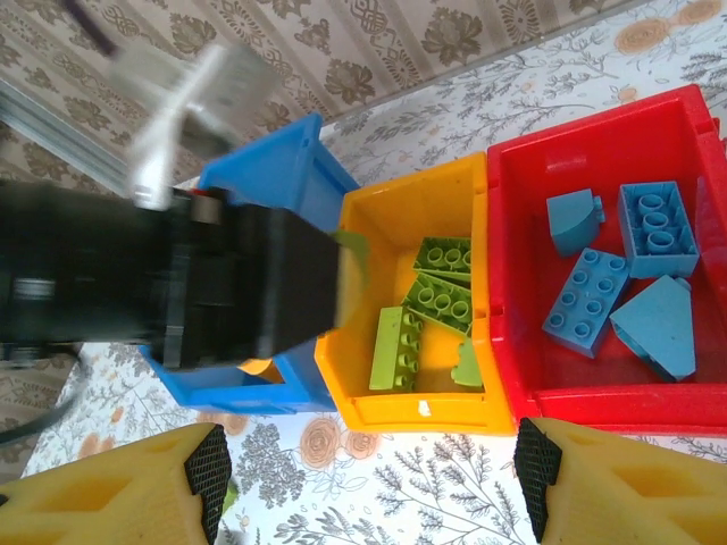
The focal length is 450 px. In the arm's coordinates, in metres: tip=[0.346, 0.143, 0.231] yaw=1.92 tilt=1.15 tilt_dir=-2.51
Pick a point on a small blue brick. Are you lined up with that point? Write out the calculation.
Small blue brick: pixel (596, 283)
Spot straight below the gripper: (584, 529)
Offset right in the picture ≈ 0.050 m
Offset up in the picture ≈ 0.126 m
Picture right, in the arm's axes = (cos(yaw), sin(yaw)) = (cos(1.92), sin(1.92)) = (-0.342, 0.940)
Picture up, in the arm's axes = (-sin(yaw), cos(yaw)) = (-0.940, -0.342)
Move = offset right · picture right + offset up · picture up = 0.050 · (-0.342, 0.940) + 0.126 · (-0.940, -0.342) = (-0.136, 0.004) m
Goal = tip + move = (0.346, 0.143) + (-0.136, 0.004) = (0.210, 0.147) m
Length of the move = √((-0.136)² + 0.004²) = 0.136 m
Lined up (within 0.02 m)? 0.136 ≥ 0.02, so no
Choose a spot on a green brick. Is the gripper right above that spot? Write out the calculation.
Green brick: pixel (394, 368)
Spot straight below the gripper: (584, 529)
Offset right in the picture ≈ -0.091 m
Offset up in the picture ≈ 0.103 m
Picture right, in the arm's axes = (cos(yaw), sin(yaw)) = (cos(1.92), sin(1.92)) = (-0.342, 0.940)
Picture up, in the arm's axes = (-sin(yaw), cos(yaw)) = (-0.940, -0.342)
Move = offset right · picture right + offset up · picture up = -0.091 · (-0.342, 0.940) + 0.103 · (-0.940, -0.342) = (-0.066, -0.121) m
Goal = tip + move = (0.346, 0.143) + (-0.066, -0.121) = (0.280, 0.022) m
Length of the move = √((-0.066)² + (-0.121)²) = 0.138 m
Lined up (within 0.02 m)? 0.138 ≥ 0.02, so no
